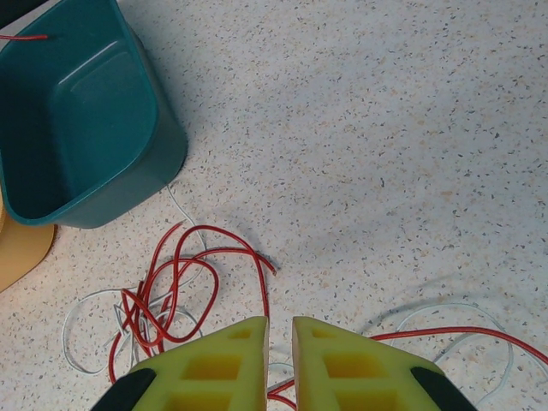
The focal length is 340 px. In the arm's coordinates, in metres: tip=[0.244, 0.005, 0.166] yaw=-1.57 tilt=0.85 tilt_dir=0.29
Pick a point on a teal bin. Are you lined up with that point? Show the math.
Teal bin: pixel (94, 139)
Going straight down, the gripper lands at: (347, 330)
Error right in the picture ≈ -0.259 m
Error up in the picture ≈ 0.197 m
Picture right, in the arm's axes = (cos(yaw), sin(yaw)) = (cos(-1.57), sin(-1.57)) = (0.001, -1.000)
Picture up, in the arm's axes = (-sin(yaw), cos(yaw)) = (1.000, 0.001)
Move = error right × picture right + error up × picture up = -0.259 × (0.001, -1.000) + 0.197 × (1.000, 0.001) = (0.197, 0.259) m
Target = tip + move = (0.244, 0.005) + (0.197, 0.259) = (0.441, 0.264) m
Length of the move = √(0.197² + 0.259²) = 0.325 m
Lined up (within 0.02 m)? 0.325 ≥ 0.02, so no
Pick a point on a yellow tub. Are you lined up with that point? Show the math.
Yellow tub: pixel (26, 244)
Going straight down, the gripper lands at: (347, 330)
Error right in the picture ≈ -0.284 m
Error up in the picture ≈ 0.074 m
Picture right, in the arm's axes = (cos(yaw), sin(yaw)) = (cos(-1.57), sin(-1.57)) = (0.001, -1.000)
Picture up, in the arm's axes = (-sin(yaw), cos(yaw)) = (1.000, 0.001)
Move = error right × picture right + error up × picture up = -0.284 × (0.001, -1.000) + 0.074 × (1.000, 0.001) = (0.074, 0.284) m
Target = tip + move = (0.244, 0.005) + (0.074, 0.284) = (0.318, 0.289) m
Length of the move = √(0.074² + 0.284²) = 0.293 m
Lined up (within 0.02 m)? 0.293 ≥ 0.02, so no
